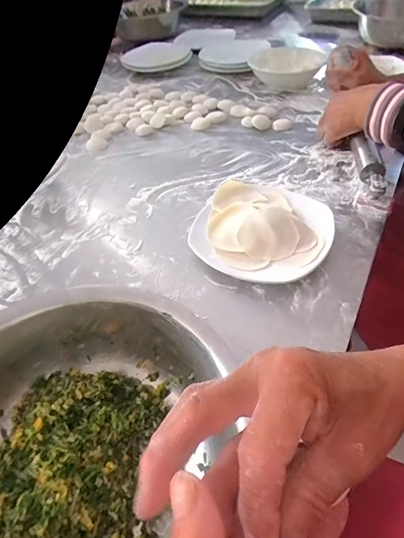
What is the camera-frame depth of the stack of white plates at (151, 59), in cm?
104.0
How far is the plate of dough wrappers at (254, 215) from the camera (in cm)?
47.2
